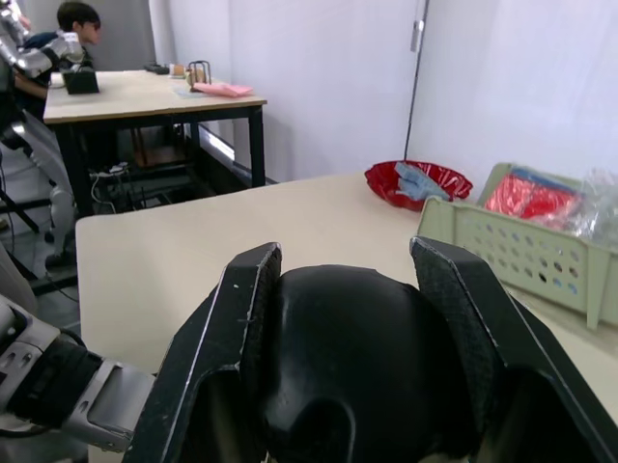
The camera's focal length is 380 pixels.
Query: Which is the closer of the two, the black T-handle seen at (358, 361) or the spot at (569, 226)?
[A] the black T-handle seen at (358, 361) [B] the spot at (569, 226)
Result: A
Query: What is the distance between the camera and the spot at (94, 384)?
[A] 28.9 centimeters [B] 14.2 centimeters
Result: A
Query: Looking at this photo, is the spot at (435, 405) farther from the camera than the spot at (297, 276)?
[A] No [B] Yes
Result: A
Query: How far is the spot at (447, 320) from me, looking through this camera?
[A] 15.8 centimeters [B] 33.2 centimeters [C] 7.6 centimeters [D] 69.5 centimeters
Result: C
Query: So how far away from us is the spot at (218, 318) in this picture?
[A] 10.3 centimeters [B] 6.5 centimeters
Result: B
Query: From the camera, how far is the spot at (391, 331)?
[A] 7.0 centimeters [B] 5.0 centimeters
Result: A
